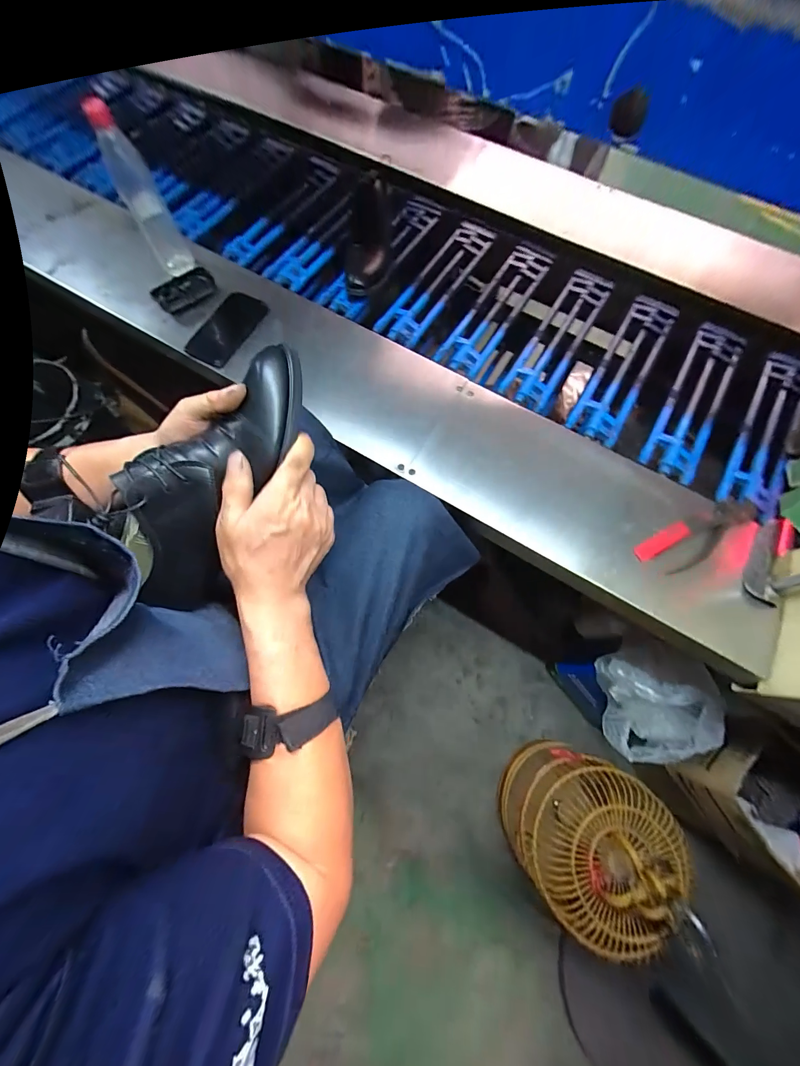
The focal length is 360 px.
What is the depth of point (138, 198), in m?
0.577
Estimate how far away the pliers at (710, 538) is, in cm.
55.5
